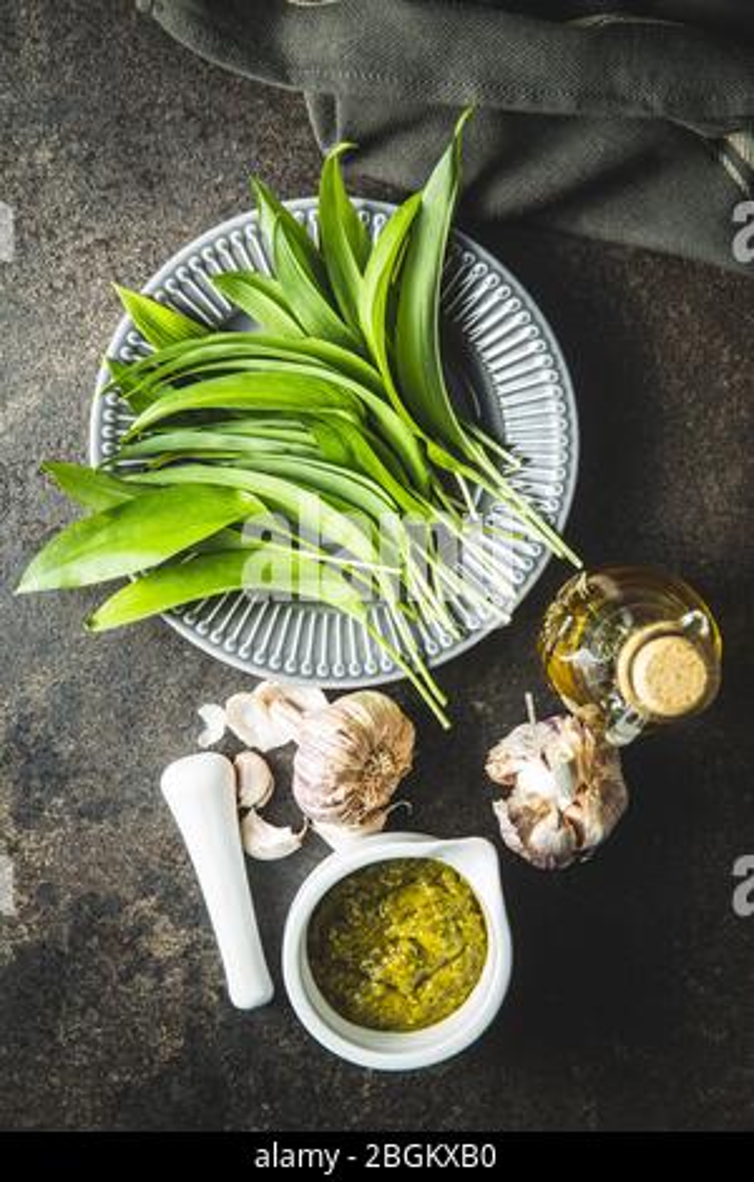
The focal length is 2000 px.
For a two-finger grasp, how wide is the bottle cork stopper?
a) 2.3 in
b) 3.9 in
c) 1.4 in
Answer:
c)
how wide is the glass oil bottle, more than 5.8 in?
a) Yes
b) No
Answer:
b)
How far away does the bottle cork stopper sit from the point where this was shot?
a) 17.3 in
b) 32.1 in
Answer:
b)
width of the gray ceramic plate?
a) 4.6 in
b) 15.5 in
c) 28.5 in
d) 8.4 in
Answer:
d)
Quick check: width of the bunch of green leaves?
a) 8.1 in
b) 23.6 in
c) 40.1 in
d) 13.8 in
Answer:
a)
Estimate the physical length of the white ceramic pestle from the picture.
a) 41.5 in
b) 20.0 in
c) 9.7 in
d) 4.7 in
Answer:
d)
